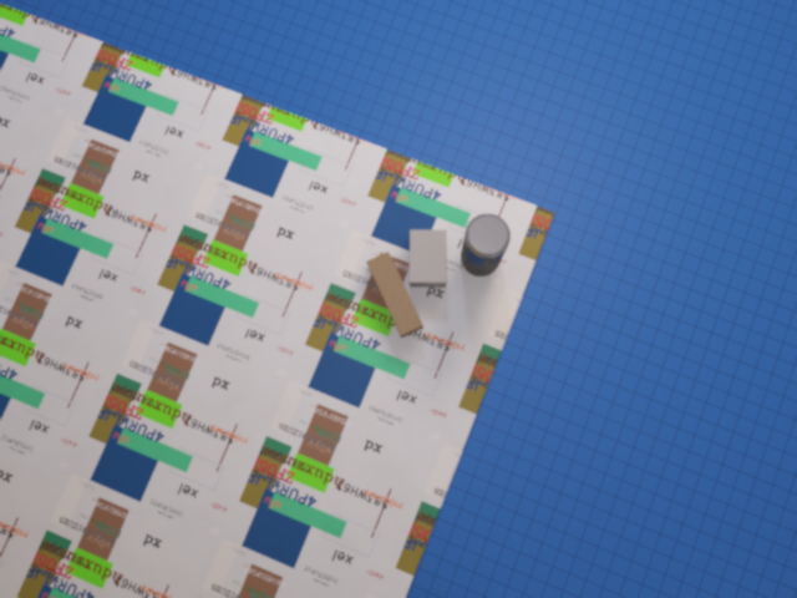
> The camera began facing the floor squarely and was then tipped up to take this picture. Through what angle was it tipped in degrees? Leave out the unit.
9
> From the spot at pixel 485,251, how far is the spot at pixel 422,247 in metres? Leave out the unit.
0.124
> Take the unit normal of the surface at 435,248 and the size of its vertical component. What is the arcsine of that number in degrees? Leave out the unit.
90
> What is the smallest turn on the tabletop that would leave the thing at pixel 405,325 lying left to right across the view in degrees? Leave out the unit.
65
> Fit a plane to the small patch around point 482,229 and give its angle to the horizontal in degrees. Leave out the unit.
0
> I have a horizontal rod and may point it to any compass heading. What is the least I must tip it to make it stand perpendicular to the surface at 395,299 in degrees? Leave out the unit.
90
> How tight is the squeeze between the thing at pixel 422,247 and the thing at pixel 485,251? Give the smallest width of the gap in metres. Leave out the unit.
0.019
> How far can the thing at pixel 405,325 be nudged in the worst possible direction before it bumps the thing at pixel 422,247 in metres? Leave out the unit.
0.007
